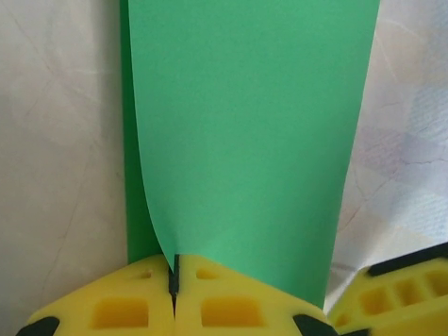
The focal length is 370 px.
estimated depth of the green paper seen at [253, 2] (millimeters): 86
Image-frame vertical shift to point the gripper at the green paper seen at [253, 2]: up
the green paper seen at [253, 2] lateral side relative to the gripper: right
